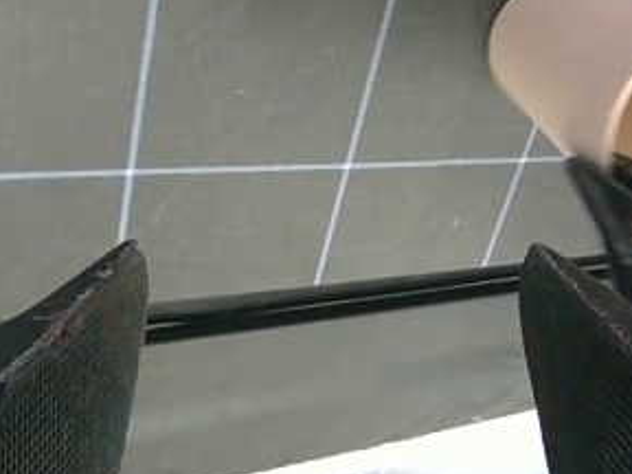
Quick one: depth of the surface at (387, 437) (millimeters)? 543mm
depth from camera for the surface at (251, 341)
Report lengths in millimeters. 449mm
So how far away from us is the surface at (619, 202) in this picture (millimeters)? 267mm
